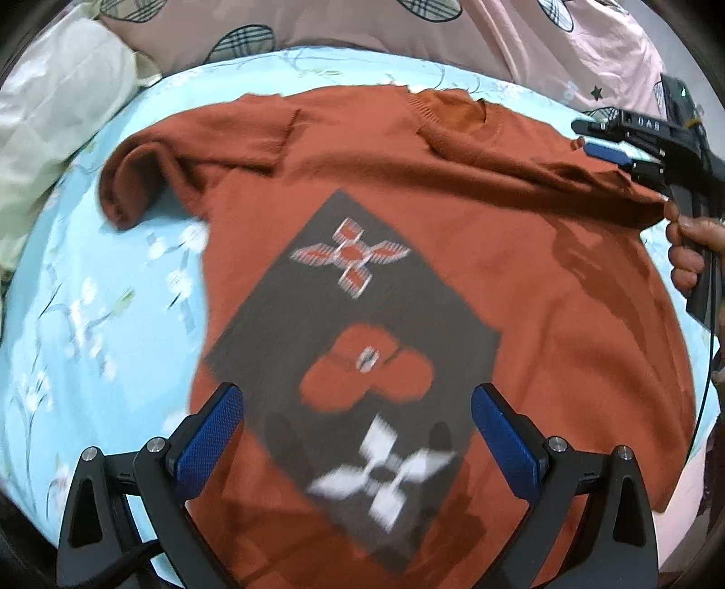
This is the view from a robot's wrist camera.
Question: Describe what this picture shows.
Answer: An orange sweater with a dark grey diamond is spread out on a bed, with gripper jaws in the foreground and a hand holding another black gripper at the right.

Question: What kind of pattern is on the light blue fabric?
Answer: White flowers on branches

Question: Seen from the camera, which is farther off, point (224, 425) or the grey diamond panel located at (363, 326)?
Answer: grey diamond panel located at (363, 326)

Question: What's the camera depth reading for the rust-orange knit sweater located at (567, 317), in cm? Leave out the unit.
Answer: 16.9

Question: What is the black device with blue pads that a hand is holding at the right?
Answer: A hand-held gripper

